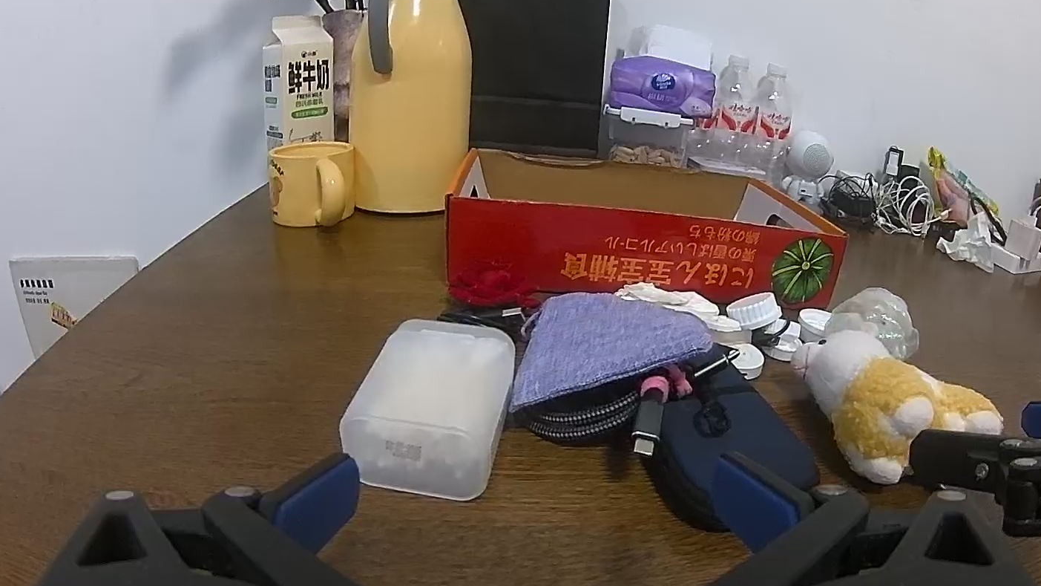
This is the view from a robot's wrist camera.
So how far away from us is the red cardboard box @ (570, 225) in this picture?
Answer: 15.8 inches
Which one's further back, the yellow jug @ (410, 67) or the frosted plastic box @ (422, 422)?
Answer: the yellow jug
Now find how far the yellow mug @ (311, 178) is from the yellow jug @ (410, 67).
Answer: 6.1 inches
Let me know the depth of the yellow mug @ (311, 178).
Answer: 20.4 inches
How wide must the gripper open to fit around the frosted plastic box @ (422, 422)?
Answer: 2.6 inches
